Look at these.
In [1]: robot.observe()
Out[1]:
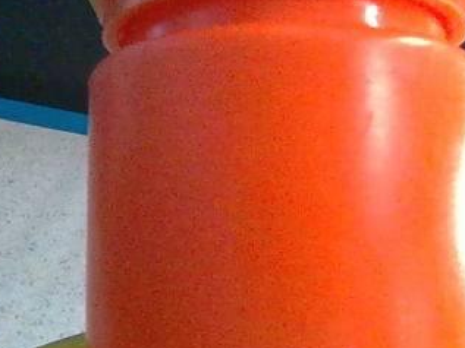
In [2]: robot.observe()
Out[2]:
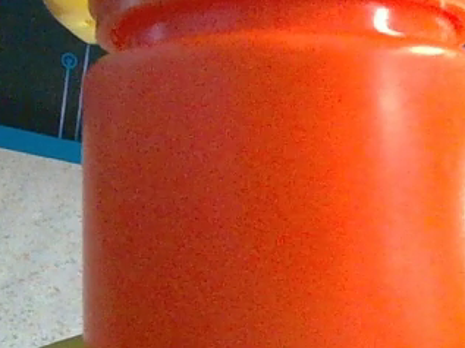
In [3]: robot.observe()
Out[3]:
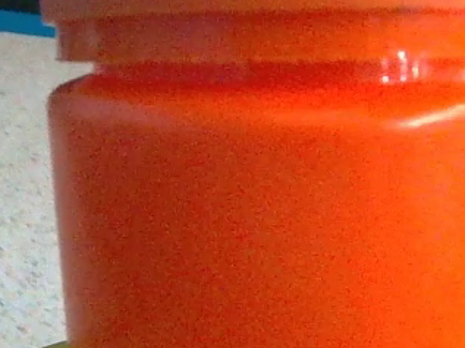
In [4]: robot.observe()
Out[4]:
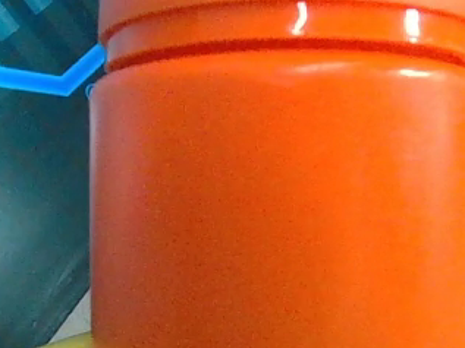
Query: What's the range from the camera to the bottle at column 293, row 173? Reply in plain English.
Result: The depth is 52 mm.
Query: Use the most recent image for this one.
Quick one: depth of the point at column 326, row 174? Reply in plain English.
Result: Around 52 mm.
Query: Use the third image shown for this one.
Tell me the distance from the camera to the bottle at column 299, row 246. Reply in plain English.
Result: Maybe 48 mm.
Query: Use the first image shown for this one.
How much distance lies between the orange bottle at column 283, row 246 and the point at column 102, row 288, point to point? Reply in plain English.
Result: The distance is about 22 mm.
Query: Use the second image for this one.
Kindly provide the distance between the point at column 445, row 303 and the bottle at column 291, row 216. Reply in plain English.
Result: Roughly 18 mm.
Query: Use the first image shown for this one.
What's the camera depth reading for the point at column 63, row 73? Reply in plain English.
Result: 672 mm from the camera.
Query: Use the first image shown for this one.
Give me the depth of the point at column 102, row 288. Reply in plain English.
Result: I'd estimate 63 mm.
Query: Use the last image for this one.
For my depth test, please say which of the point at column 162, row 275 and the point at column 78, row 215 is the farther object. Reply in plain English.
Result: The point at column 78, row 215 lies farther out.
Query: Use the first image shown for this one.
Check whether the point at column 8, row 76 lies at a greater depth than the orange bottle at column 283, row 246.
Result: Yes.
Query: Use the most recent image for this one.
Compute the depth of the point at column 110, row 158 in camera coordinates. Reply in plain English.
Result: About 62 mm from the camera.
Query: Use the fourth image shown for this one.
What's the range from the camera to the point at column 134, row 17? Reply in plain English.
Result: Estimated at 59 mm.
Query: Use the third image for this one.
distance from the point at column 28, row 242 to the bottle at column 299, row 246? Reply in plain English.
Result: Somewhere around 370 mm.
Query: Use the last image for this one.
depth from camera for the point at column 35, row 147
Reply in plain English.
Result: Depth: 511 mm.
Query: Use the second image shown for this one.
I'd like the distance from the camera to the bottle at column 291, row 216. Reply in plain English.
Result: The camera is 51 mm from the bottle at column 291, row 216.
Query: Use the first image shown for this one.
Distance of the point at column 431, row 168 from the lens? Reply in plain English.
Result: It's about 57 mm away.
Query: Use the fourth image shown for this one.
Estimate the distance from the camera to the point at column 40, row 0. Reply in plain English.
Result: About 522 mm from the camera.
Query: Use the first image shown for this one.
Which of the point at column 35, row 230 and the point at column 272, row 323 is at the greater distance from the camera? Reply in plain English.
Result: The point at column 35, row 230 is deeper.
